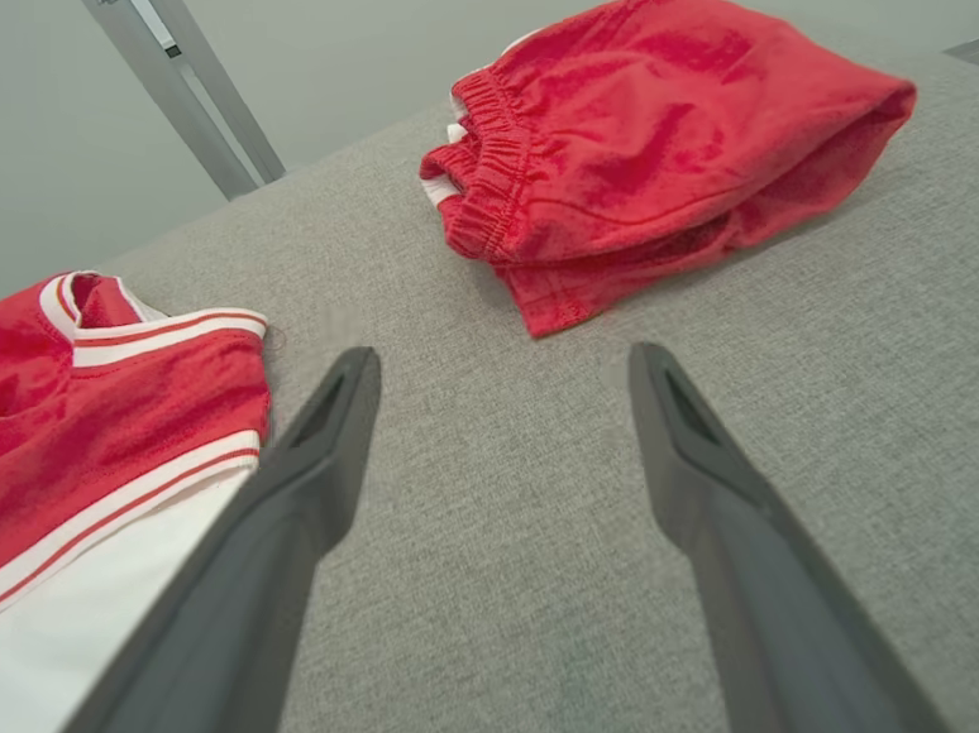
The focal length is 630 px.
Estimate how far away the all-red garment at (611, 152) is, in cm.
21.5
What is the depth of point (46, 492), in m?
0.23
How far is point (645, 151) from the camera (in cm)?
21.2
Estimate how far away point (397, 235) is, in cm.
30.1
